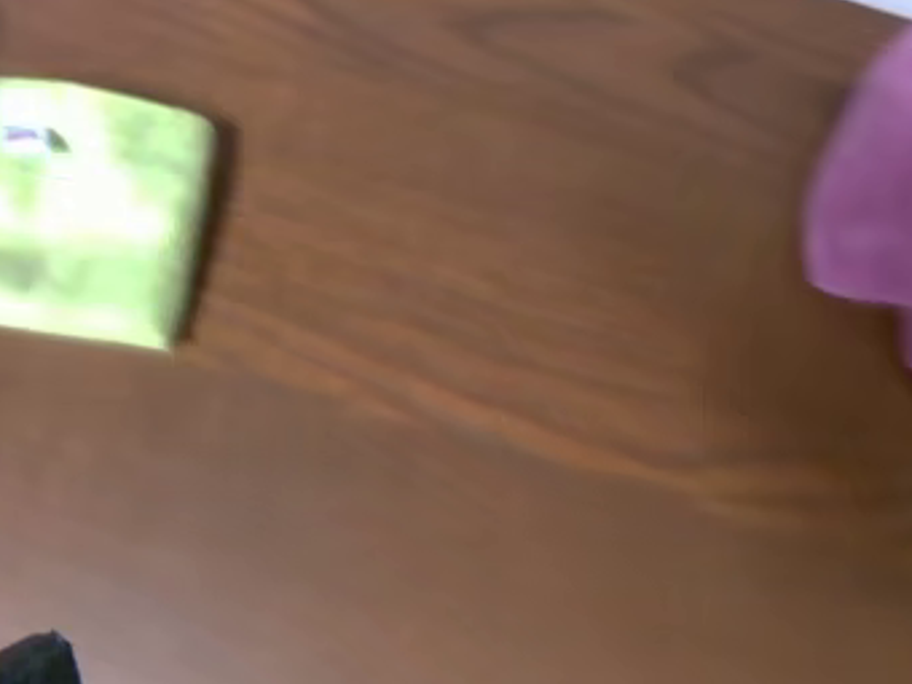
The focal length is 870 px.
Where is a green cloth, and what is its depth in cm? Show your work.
Pixel: (46, 173)
Endpoints: (9, 326), (46, 83)
Size in the image = √((46 - 9)² + (326 - 83)²) = 246 px
True size ≈ 12.1 cm
Distance = focal length · true size / size in the image = 870 · 12.1 / 246 = 42.8 cm
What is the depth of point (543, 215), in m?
0.485
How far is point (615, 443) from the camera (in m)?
0.450
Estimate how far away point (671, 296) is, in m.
0.478
